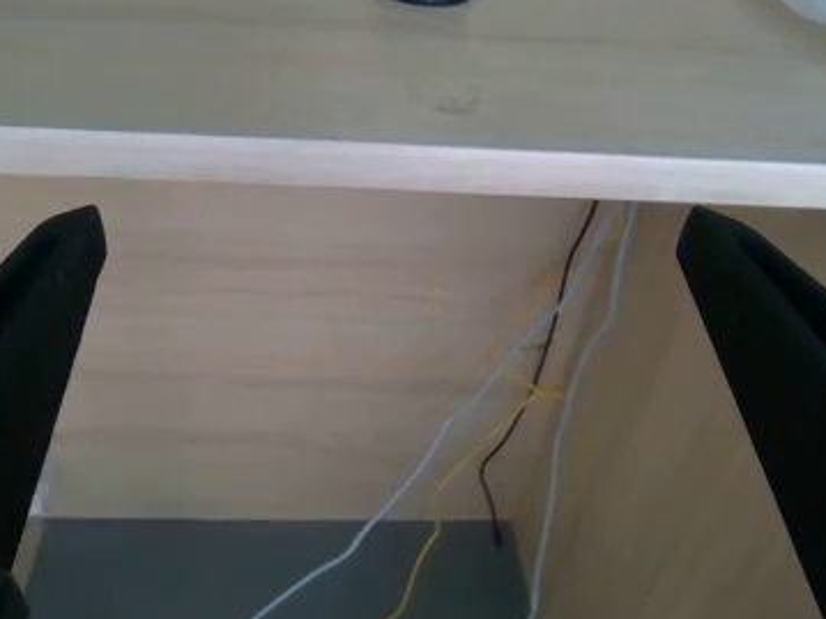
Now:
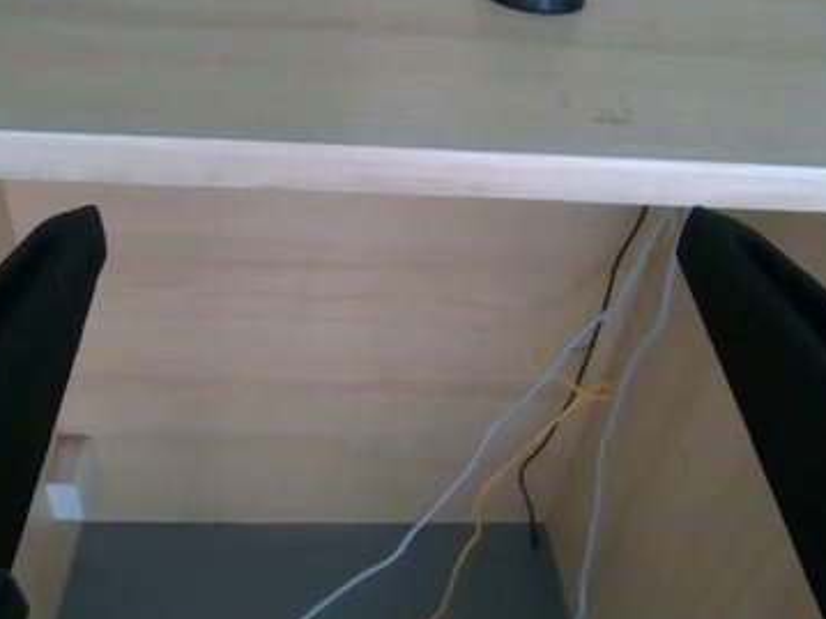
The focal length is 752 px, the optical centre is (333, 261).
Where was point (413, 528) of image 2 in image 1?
[366, 524]
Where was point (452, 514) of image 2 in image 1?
[409, 511]
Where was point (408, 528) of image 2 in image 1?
[362, 524]
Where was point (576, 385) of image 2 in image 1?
[532, 383]
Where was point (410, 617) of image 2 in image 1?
[370, 614]
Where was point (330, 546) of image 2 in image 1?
[292, 543]
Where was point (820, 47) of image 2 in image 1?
[704, 37]
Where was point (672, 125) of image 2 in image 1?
[518, 112]
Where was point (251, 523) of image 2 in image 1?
[215, 520]
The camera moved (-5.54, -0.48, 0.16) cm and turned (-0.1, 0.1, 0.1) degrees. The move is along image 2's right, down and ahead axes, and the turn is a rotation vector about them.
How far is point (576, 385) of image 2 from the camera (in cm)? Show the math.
In image 1: (532, 383)
Lens distortion: small
Corrected for the turn = (532, 383) rotated by (0.1, -0.1, -0.1) degrees = (531, 381)
Parallax in x = 531 − 576 = -45 px
Pixels from centre = 531 − 333 = 198 px
Depth = (focal length × move right − pixels from centre × move ahead) / parallax = (752 × (-5.54) − 198 × 0.16) / (-45) = (-4166.08 − 31.68) / (-45) = -4197.76 / (-45) = 93.3 cm
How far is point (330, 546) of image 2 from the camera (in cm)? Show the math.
In image 1: (292, 543)
Lens distortion: small
Corrected for the turn = (292, 543) rotated by (0.1, -0.1, -0.1) degrees = (291, 542)
Parallax in x = 291 − 330 = -39 px
Pixels from centre = 291 − 333 = -42 px
Depth = (focal length × move right − pixels from centre × move ahead) / parallax = (752 × (-5.54) − (-42) × 0.16) / (-39) = (-4166.08 − (-6.72)) / (-39) = -4159.36 / (-39) = 106.7 cm
